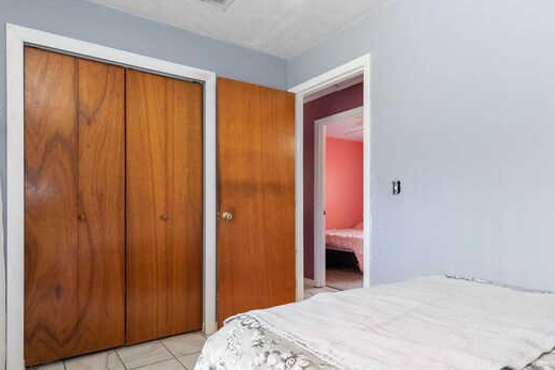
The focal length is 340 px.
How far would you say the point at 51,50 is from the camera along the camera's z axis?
243 cm

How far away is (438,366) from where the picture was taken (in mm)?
635

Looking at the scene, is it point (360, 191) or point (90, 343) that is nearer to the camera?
point (90, 343)

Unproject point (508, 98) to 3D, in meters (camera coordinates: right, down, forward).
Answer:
(1.18, -0.44, 1.67)

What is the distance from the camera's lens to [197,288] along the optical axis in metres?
2.87

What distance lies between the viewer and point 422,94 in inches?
82.8

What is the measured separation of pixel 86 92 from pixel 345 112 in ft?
8.51

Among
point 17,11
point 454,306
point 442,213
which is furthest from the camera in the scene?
point 17,11

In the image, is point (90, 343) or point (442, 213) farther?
point (90, 343)

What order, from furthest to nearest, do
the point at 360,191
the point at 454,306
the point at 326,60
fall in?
the point at 360,191 → the point at 326,60 → the point at 454,306

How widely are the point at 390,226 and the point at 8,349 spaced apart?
249 cm

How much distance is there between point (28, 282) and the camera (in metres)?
2.29

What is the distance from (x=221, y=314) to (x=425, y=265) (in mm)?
1633

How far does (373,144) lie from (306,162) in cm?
209

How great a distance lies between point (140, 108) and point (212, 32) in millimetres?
861

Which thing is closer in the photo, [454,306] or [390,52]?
[454,306]

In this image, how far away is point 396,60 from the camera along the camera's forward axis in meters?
2.28

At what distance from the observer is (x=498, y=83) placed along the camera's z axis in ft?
5.63

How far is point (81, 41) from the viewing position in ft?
8.08

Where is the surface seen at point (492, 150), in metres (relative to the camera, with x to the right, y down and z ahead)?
(1.13, -0.18, 1.72)

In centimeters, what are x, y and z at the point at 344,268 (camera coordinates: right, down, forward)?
(110, 137, 544)

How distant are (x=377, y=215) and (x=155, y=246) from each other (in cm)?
170

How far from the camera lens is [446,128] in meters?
1.95
